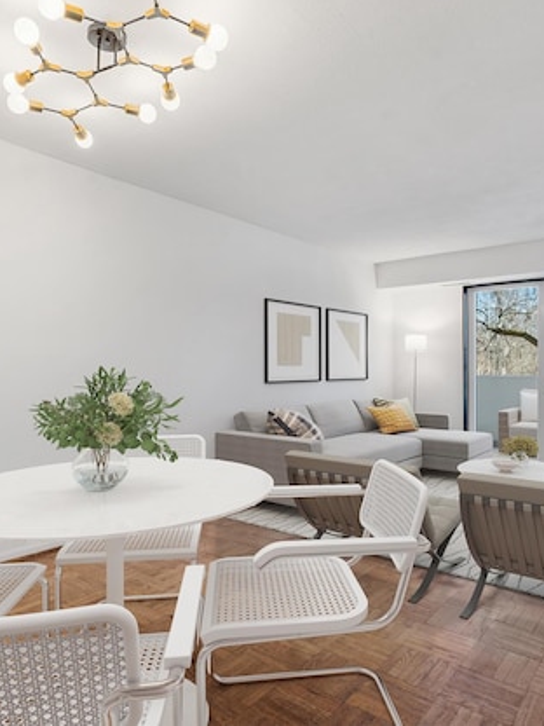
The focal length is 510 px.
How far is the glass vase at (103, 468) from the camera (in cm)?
160.6
